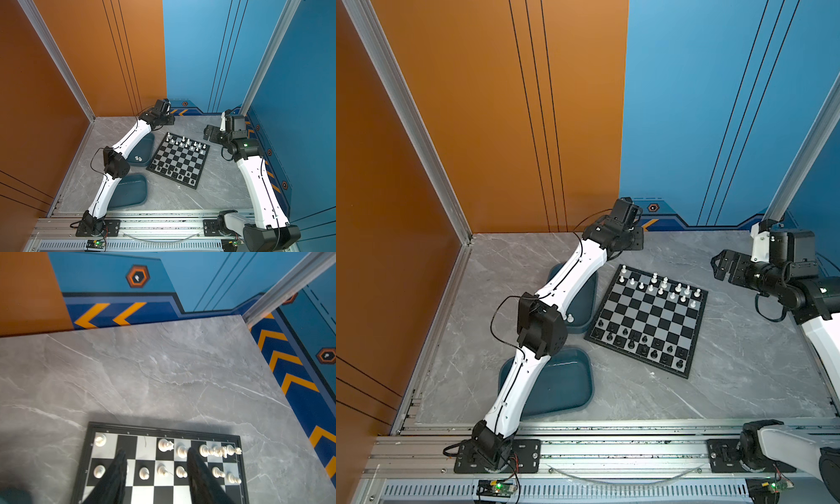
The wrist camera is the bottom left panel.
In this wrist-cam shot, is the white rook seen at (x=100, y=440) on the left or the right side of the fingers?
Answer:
left
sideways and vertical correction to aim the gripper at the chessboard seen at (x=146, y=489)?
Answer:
left: 1 inch and down: 7 inches
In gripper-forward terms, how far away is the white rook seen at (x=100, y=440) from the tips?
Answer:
4 inches
